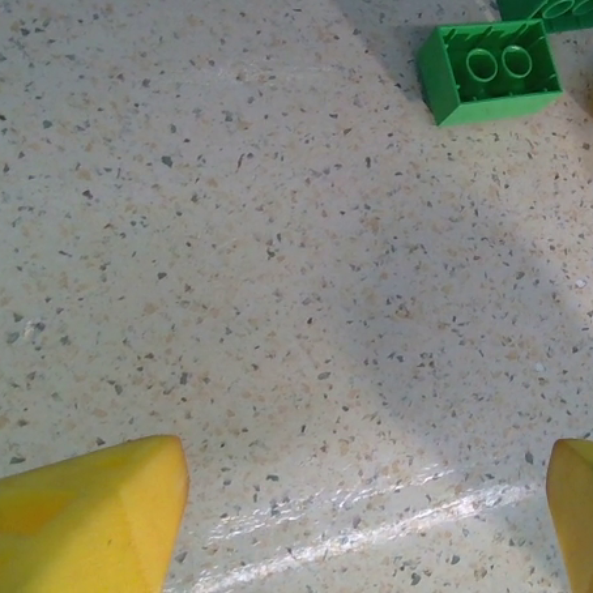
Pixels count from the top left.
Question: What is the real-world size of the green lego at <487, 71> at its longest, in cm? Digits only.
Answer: 5.2

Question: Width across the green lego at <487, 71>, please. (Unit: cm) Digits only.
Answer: 3.6

